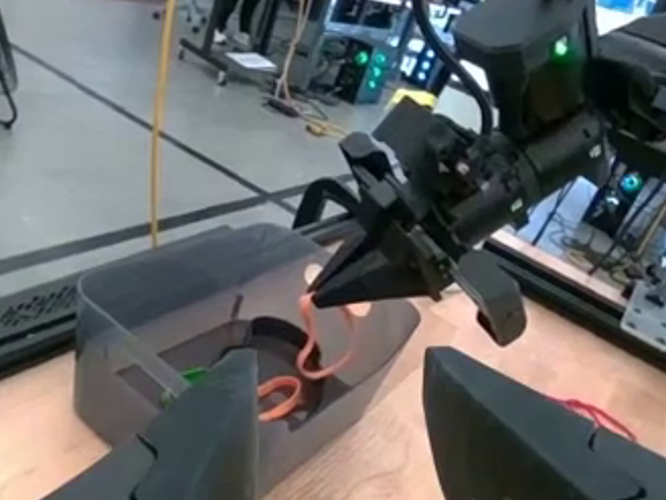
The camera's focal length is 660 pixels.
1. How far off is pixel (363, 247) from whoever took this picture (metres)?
0.425 metres.
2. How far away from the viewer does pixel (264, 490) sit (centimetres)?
35.2 centimetres.
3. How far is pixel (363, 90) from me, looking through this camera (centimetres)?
527.4 centimetres.
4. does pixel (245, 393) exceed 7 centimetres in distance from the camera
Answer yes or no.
Yes.
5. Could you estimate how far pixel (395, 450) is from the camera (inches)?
17.2 inches.
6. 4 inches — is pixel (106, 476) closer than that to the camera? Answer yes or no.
Yes.
